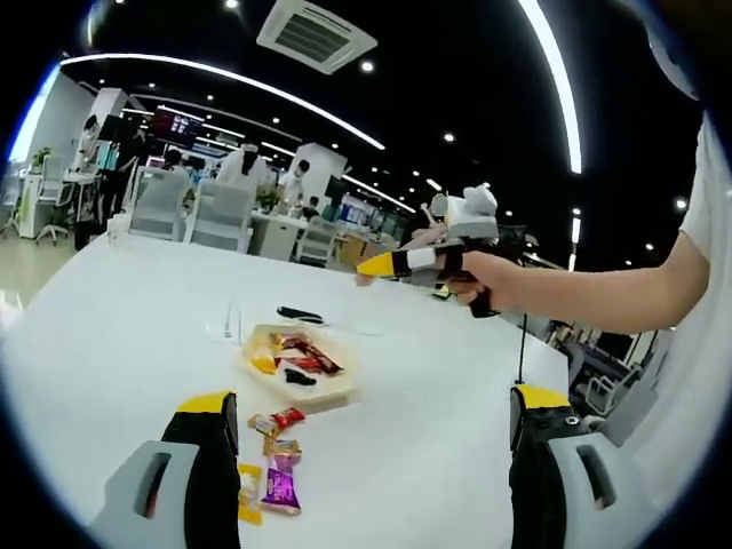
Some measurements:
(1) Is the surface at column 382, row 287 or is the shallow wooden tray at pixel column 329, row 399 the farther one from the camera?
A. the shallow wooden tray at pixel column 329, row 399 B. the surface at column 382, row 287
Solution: B
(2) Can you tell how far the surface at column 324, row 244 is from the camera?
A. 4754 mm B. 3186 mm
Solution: B
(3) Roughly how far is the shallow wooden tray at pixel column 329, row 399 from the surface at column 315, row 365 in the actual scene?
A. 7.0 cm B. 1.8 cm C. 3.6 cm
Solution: A
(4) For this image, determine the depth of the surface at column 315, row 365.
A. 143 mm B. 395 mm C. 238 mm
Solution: B
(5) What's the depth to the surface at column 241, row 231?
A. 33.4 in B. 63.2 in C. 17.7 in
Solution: B
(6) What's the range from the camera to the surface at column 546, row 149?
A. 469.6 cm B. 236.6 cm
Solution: B
